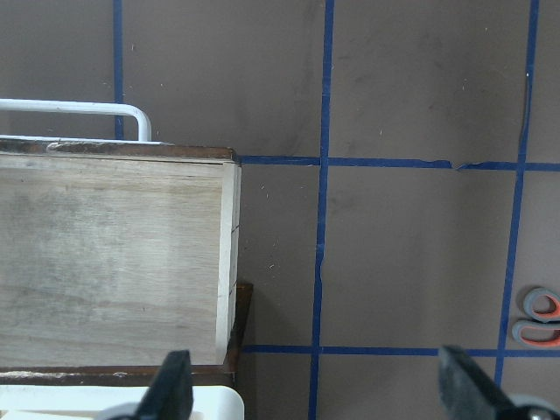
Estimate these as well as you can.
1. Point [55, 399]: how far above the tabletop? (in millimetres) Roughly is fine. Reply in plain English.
Its height is 227 mm.
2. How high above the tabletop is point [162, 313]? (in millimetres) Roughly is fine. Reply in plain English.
Its height is 128 mm.
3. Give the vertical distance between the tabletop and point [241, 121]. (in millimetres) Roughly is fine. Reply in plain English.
It's 0 mm up.
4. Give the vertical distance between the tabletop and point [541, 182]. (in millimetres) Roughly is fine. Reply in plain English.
It's 0 mm up.
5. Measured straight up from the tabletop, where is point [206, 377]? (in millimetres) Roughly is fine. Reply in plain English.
It's 209 mm up.
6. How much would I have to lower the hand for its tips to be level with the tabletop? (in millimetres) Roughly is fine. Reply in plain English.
The tips are 340 mm up.
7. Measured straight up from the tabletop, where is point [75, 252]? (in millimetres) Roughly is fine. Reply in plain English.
Its height is 124 mm.
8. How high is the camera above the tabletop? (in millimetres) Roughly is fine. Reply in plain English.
It's 491 mm up.
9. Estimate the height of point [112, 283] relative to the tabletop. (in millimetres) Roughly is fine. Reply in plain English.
Its height is 126 mm.
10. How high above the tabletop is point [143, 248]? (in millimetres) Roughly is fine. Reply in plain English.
Its height is 123 mm.
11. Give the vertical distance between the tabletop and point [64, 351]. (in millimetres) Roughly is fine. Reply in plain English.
It's 131 mm up.
